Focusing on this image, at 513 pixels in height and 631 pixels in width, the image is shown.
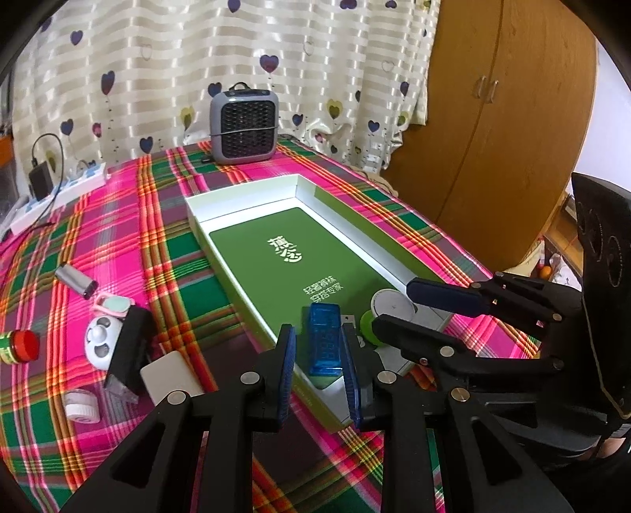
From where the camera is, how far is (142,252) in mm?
207

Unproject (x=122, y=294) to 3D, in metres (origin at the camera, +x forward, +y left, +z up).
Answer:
(0.169, 0.174, -0.024)

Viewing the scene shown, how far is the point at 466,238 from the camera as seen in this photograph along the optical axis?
84.2cm

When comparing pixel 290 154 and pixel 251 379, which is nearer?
pixel 251 379

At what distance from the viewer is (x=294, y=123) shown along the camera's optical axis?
0.716 metres

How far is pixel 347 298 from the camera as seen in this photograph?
20.5 cm

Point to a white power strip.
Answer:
(62, 195)

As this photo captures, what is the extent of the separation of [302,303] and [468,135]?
917mm

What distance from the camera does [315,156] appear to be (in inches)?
18.14

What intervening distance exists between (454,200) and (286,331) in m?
0.970

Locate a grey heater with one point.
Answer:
(243, 127)

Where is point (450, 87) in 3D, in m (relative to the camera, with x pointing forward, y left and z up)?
(0.632, -0.522, 0.695)

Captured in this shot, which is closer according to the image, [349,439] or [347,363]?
[347,363]

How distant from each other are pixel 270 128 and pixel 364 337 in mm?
361

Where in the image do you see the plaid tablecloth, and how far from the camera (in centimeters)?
(118, 221), 23.5 centimeters

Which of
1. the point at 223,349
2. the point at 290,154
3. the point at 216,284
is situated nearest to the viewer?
the point at 223,349

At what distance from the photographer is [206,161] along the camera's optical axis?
383 mm

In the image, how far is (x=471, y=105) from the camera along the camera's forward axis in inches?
23.80

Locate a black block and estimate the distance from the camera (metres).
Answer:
(132, 351), 0.117 metres

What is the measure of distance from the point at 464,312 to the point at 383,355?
69 millimetres

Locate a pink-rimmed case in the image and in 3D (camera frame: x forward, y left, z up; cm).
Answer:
[113, 306], at (13.7, 15.4, -2.9)

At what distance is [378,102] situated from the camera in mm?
744

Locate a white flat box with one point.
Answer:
[168, 378]
